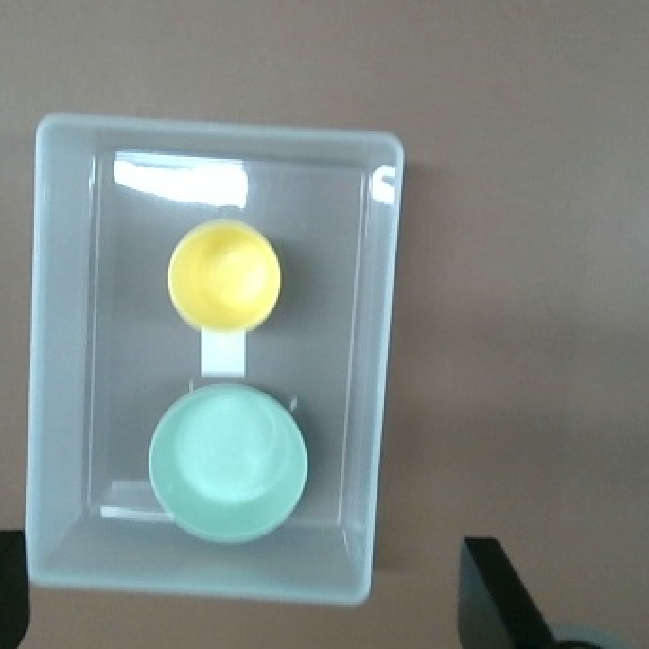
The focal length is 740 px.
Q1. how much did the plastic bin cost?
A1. can't tell from the photo

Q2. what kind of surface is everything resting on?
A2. it's a plain, brownish flat surface.

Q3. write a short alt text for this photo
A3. a yellow cup and a mint green cup sit inside a clear plastic bin, seen from above.

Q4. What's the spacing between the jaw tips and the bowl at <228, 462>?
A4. It's 44.3 centimetres.

